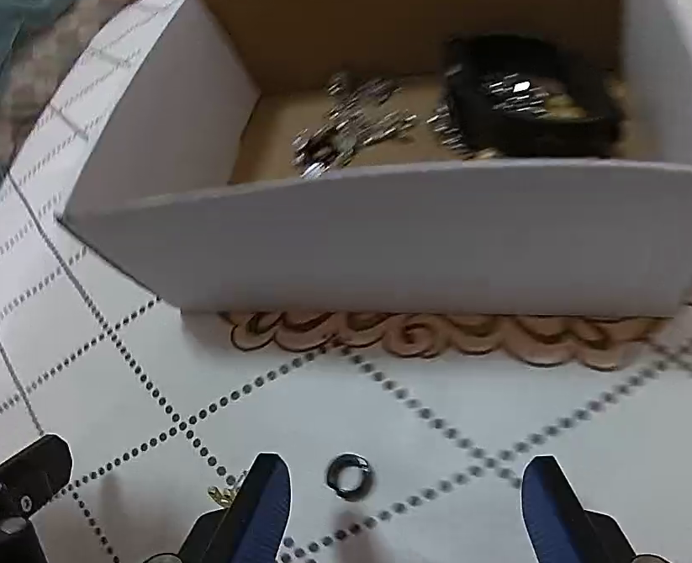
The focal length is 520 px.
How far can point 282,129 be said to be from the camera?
0.225 meters

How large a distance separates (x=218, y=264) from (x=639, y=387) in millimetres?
128

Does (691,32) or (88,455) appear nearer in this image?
(691,32)

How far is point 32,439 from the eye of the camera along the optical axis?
0.196 meters

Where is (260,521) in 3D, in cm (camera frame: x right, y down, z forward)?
(-1.8, 4.7, 9.5)

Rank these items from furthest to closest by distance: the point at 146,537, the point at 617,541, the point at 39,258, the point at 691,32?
1. the point at 39,258
2. the point at 146,537
3. the point at 691,32
4. the point at 617,541

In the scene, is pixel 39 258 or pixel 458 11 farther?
pixel 39 258

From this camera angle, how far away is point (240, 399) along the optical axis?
170 mm

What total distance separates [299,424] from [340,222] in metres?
0.071

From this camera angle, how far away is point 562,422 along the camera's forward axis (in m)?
0.133

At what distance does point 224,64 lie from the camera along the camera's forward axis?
0.697ft

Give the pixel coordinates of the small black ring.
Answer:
(352, 479)

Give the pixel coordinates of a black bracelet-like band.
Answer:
(525, 100)

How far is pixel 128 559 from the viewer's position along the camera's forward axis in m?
0.155

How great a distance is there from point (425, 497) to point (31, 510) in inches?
4.74

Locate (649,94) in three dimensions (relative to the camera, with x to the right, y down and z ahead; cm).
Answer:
(9.7, -6.5, 14.2)

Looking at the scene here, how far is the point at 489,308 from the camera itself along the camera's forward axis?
0.150m

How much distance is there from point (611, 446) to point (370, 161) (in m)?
0.135

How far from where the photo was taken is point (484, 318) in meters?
0.155
